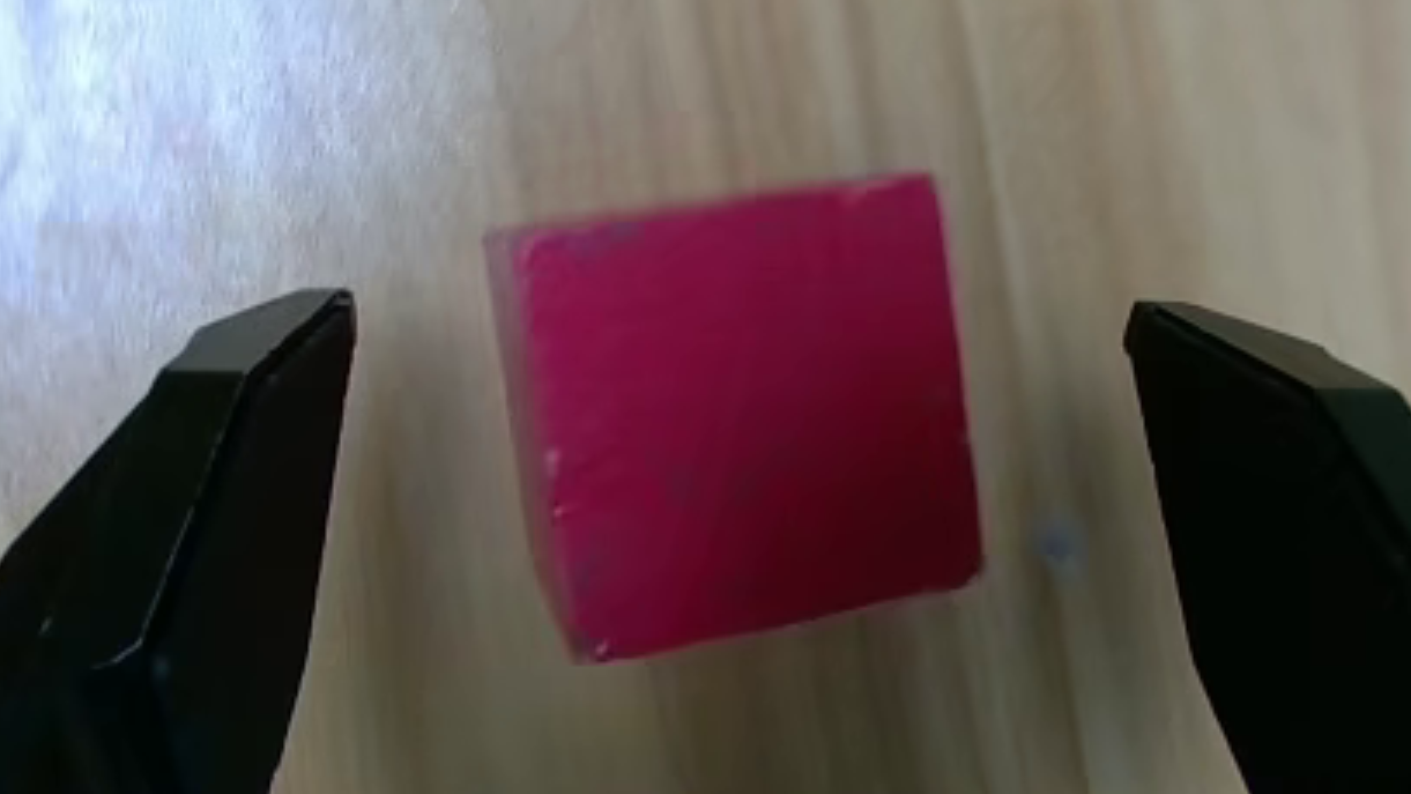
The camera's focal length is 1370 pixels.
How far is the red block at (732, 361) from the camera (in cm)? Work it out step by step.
True size ≈ 3.8 cm
Opposite edges: (709, 202), (771, 627)
Size in the image = √((771 − 709)² + (627 − 202)²) = 429 px
Distance = focal length × true size ÷ size in the image = 1370 × 3.8 ÷ 429 = 12.1 cm
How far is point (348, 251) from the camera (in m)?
0.156
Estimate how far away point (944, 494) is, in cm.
12.3
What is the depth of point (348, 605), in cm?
15.7
